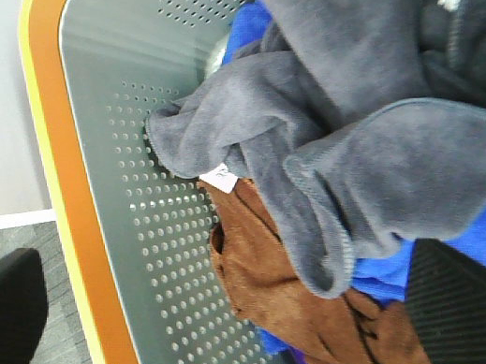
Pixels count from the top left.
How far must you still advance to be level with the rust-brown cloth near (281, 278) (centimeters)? Close to 18.2 cm.
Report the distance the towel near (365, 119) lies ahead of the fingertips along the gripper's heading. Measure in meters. 0.138 m more.
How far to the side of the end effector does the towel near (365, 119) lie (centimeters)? 7.9 cm to the right.
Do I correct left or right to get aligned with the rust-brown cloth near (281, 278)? My answer: right.
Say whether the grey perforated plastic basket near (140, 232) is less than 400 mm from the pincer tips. Yes
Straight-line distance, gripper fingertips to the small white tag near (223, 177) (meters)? About 0.217 m.
